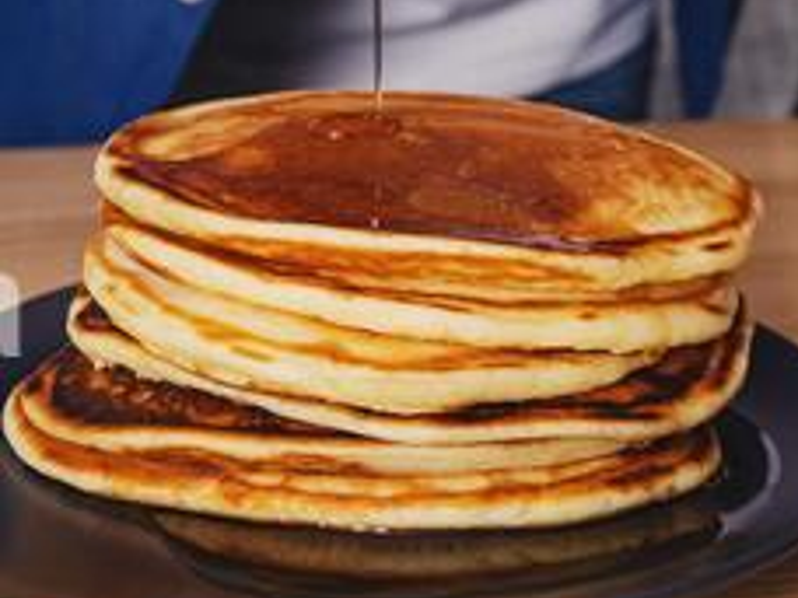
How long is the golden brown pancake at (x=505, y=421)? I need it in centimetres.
14.3
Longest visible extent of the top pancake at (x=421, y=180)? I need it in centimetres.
14.3
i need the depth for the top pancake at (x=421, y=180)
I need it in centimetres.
81.2
